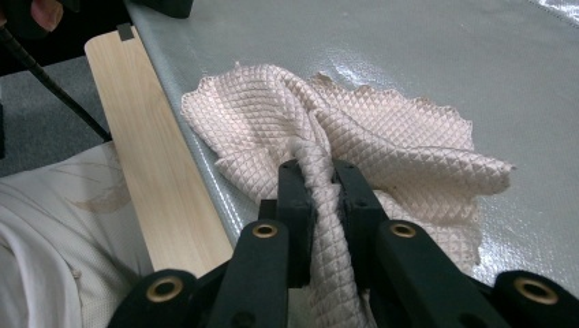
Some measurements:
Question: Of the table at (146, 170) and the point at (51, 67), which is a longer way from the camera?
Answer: The point at (51, 67).

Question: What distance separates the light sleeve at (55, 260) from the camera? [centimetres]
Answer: 31.3 centimetres.

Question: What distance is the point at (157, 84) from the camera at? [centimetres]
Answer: 41.8 centimetres.

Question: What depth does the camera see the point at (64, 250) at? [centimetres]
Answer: 32.7 centimetres.

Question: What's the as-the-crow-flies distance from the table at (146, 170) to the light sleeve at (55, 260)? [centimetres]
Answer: 13.0 centimetres.

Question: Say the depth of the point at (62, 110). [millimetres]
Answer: 1196 millimetres.

